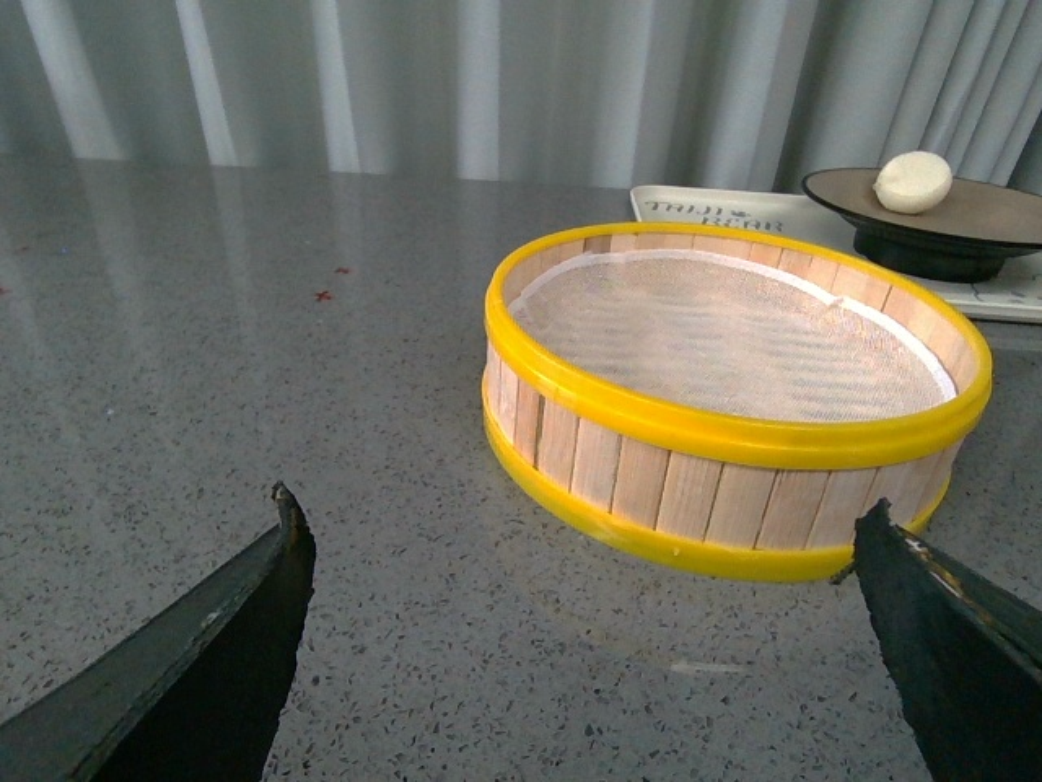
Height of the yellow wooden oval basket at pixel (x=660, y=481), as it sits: 0.064m
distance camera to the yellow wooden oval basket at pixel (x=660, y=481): 0.223m
